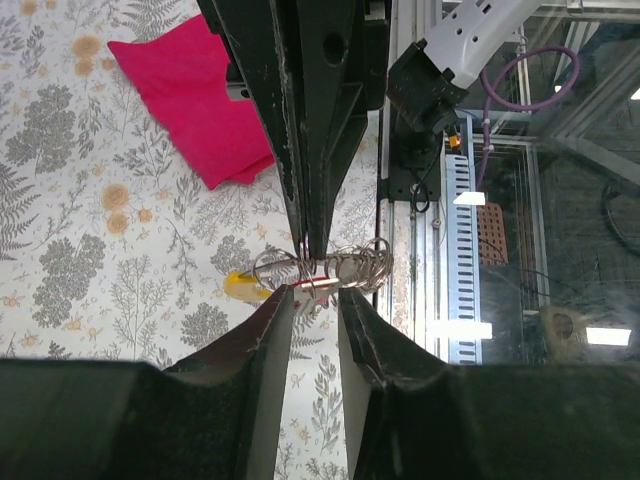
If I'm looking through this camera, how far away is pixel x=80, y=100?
23.4 in
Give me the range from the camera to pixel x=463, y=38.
15.3 in
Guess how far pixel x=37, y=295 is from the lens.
19.9 in
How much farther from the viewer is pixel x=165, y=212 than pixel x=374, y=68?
14.4 in
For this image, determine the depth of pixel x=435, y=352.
18.6 in
